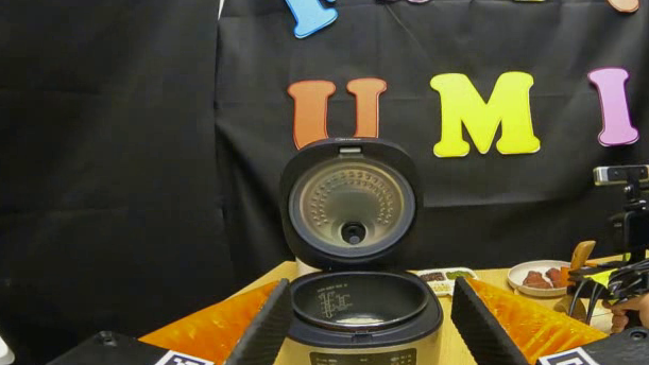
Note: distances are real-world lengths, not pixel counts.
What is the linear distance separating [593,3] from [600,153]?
0.626 metres

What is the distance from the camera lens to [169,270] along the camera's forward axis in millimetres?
973

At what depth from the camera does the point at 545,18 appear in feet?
2.742

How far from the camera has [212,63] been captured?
3.509 ft

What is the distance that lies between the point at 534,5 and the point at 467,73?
39.5 cm

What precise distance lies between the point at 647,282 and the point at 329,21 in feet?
3.807

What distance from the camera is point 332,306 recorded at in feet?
1.820

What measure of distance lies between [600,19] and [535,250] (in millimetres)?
957

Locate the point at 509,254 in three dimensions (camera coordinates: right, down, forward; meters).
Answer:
(0.578, 0.284, 0.957)

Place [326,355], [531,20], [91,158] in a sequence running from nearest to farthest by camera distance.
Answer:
[326,355], [91,158], [531,20]

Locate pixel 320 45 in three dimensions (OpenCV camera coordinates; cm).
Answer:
(-2.6, -52.1, 105.7)

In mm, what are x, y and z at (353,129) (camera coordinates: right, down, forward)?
(89, -187, 1054)

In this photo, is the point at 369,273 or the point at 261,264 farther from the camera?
the point at 261,264

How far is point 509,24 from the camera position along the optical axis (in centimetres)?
88.3

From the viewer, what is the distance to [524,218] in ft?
3.065

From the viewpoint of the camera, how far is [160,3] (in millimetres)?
850

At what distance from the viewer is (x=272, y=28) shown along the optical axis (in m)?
1.082

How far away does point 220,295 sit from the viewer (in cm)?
112.1

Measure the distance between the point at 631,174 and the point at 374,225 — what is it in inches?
15.63

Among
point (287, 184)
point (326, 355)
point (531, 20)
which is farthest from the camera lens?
point (531, 20)

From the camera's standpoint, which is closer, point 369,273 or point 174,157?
point 369,273

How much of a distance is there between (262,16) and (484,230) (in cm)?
113.3
